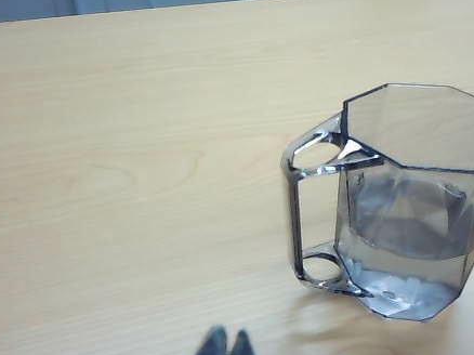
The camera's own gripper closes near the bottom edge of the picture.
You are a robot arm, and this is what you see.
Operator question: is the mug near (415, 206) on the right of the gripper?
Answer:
Yes
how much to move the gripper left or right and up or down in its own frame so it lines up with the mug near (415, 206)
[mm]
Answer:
Right 67 mm, down 42 mm
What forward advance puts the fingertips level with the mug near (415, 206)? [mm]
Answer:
107 mm
